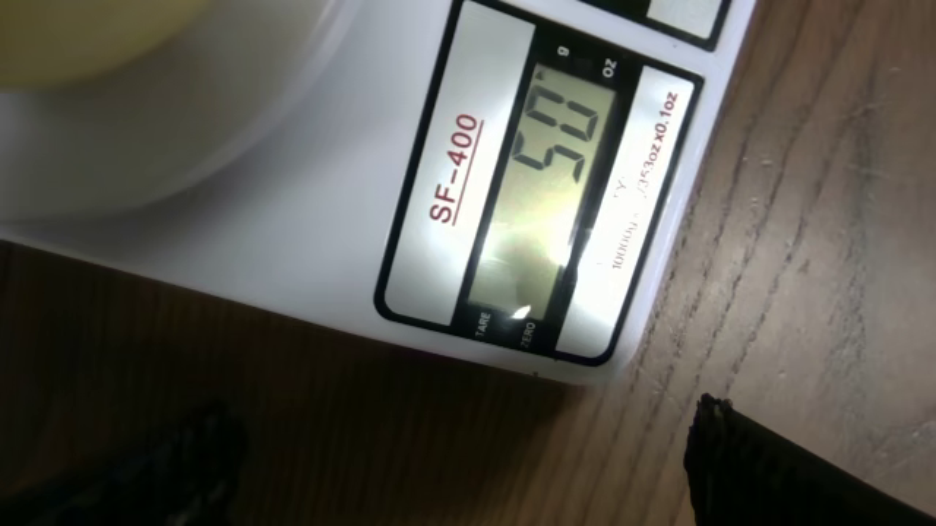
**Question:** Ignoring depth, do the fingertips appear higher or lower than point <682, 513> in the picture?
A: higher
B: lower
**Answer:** A

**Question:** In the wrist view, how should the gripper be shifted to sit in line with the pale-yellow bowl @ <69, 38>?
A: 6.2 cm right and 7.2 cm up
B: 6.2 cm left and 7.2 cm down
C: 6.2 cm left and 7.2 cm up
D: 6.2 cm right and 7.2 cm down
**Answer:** C

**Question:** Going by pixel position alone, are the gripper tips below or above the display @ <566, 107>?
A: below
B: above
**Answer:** A

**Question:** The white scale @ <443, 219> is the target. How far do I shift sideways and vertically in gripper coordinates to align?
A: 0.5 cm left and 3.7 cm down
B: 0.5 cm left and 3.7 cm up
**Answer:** B

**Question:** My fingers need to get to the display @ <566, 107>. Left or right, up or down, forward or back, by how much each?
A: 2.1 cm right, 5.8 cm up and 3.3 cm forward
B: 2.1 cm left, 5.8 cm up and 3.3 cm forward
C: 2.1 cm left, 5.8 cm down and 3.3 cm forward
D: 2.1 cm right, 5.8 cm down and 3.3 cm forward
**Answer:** A

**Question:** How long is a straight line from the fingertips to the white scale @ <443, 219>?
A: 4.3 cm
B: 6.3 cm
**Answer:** A

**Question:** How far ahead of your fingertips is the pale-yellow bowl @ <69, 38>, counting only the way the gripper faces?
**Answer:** 1.1 cm

